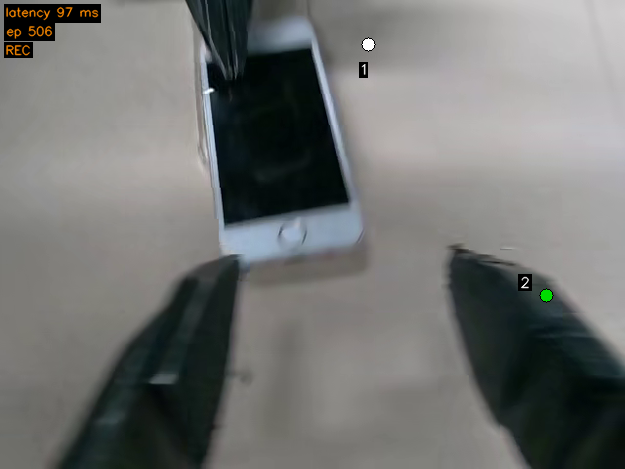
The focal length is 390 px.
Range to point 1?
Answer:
About 0.195 meters.
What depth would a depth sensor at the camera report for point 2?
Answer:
About 0.071 meters.
